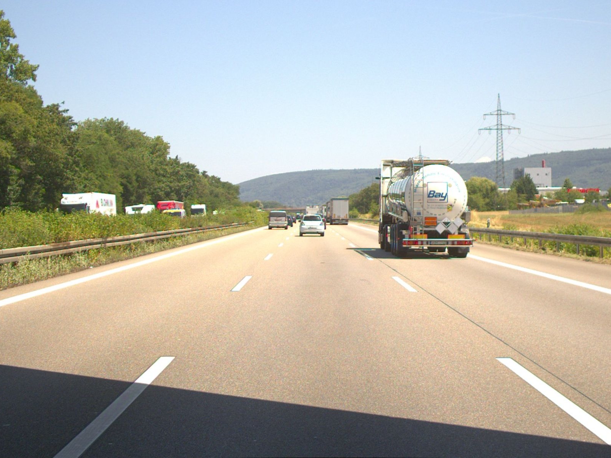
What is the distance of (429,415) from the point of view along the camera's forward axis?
9805 mm

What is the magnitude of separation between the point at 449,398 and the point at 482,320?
7951 mm

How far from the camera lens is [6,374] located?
1214 centimetres

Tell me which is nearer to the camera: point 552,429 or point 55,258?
point 552,429

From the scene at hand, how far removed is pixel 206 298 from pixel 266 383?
11302 millimetres

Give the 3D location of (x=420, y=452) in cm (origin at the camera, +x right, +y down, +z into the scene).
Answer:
(73, 142, 834)

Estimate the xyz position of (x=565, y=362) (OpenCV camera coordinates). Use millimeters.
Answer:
(2671, 1362, 13414)

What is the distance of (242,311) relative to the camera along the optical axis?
1980cm

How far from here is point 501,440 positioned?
8.78 metres

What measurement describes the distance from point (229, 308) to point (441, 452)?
12.5 metres

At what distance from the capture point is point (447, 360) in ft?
44.0

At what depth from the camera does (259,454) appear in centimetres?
829

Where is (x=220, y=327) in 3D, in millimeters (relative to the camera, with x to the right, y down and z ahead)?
(-1113, 1284, 17194)

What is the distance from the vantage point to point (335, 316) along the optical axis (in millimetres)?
19036

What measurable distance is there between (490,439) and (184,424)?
2167 millimetres

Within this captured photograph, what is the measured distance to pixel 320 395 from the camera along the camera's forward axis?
35.3 feet

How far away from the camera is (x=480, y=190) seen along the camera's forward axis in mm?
43677

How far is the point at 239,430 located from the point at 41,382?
298 cm

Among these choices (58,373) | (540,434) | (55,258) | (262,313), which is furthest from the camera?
(55,258)

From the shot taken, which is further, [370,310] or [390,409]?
[370,310]

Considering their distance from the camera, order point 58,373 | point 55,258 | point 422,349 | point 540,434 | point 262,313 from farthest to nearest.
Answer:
point 55,258 → point 262,313 → point 422,349 → point 58,373 → point 540,434

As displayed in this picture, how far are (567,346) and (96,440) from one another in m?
7.72

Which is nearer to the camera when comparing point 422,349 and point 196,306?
point 422,349
